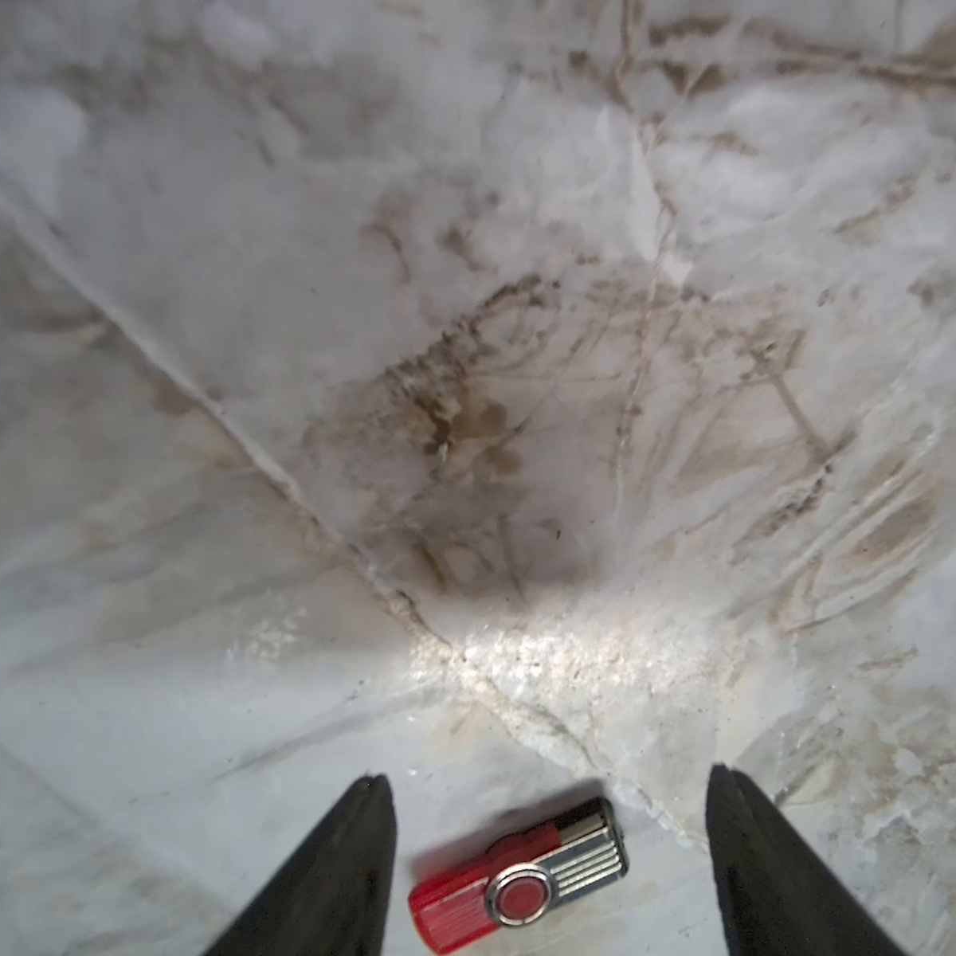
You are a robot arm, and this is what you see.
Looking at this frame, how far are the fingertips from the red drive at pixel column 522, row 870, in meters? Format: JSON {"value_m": 0.051}
